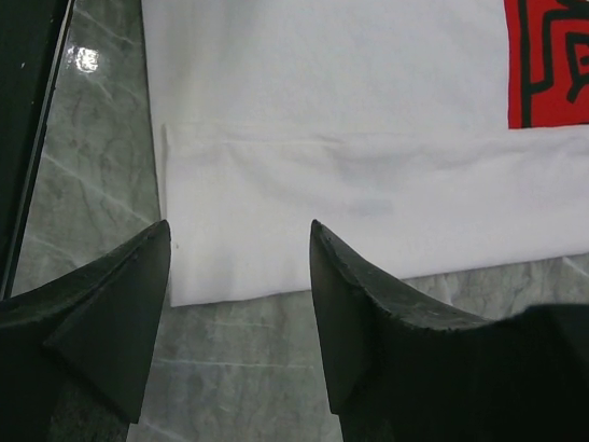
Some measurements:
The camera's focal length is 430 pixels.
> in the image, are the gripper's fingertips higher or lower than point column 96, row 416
higher
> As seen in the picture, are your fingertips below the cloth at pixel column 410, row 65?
yes
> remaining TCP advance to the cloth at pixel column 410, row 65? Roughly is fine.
approx. 0.13m
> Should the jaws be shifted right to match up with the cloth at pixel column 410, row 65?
yes
